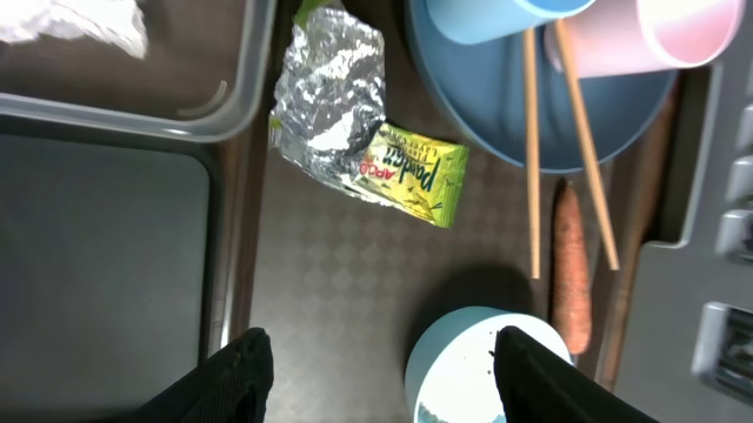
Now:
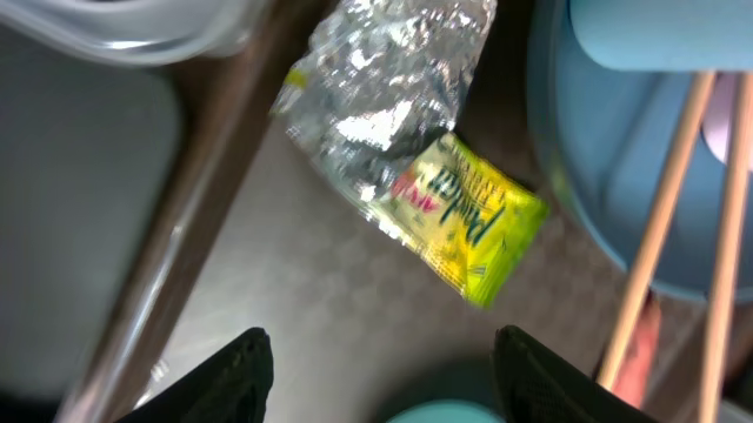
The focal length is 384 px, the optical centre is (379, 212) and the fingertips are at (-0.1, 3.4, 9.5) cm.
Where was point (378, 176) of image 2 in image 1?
[348, 167]
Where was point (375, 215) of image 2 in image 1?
[356, 191]
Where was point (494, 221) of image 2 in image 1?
[436, 170]
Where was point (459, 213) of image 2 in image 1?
[410, 172]
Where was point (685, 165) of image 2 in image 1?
[535, 88]
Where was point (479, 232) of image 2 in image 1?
[429, 180]
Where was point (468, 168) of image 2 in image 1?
[406, 141]
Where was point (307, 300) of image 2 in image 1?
[331, 270]
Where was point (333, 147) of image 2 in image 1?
[313, 158]
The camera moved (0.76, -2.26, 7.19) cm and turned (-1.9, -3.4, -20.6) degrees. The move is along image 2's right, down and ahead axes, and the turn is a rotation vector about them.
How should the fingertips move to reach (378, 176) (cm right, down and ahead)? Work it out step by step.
In image 1: (348, 167)
Lens distortion: small
Corrected for the turn = (348, 167) rotated by (1.9, 3.4, 20.6) degrees = (390, 150)
Disparity in y = 150 - 176 = -26 px
Pixels from centre = 150 - 212 = -62 px
Depth = (focal length * move down - pixels from centre * move ahead) / disparity = (384 * (-2.26) - (-62) * 7.19) / (-26) = (-867.84 - (-445.78)) / (-26) = -422.06 / (-26) = 16.2 cm
Right of the camera = (x - centre x) * depth / focal length = (378 - 379) * 16.2 / 384 = 0.0 cm
Down from the camera = (y - centre y) * depth / focal length = (176 - 212) * 16.2 / 384 = -1.5 cm
Offset = (right, down, depth) - fingertips = (0.0, -1.5, 16.2) - (-0.1, 3.4, 9.5) = (0.1, -4.9, 6.7) cm
Would the fingertips close on that exact spot? no
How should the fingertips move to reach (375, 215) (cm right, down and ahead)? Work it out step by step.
In image 1: (356, 191)
Lens distortion: small
Corrected for the turn = (356, 191) rotated by (1.9, 3.4, 20.6) degrees = (389, 176)
Disparity in y = 176 - 215 = -39 px
Pixels from centre = 176 - 212 = -36 px
Depth = (focal length * move down - pixels from centre * move ahead) / disparity = (384 * (-2.26) - (-36) * 7.19) / (-39) = (-867.84 - (-258.84)) / (-39) = -609 / (-39) = 15.6 cm
Right of the camera = (x - centre x) * depth / focal length = (375 - 379) * 15.6 / 384 = -0.2 cm
Down from the camera = (y - centre y) * depth / focal length = (215 - 212) * 15.6 / 384 = 0.1 cm
Offset = (right, down, depth) - fingertips = (-0.2, 0.1, 15.6) - (-0.1, 3.4, 9.5) = (-0.1, -3.3, 6.1) cm
Would the fingertips close on that exact spot? no
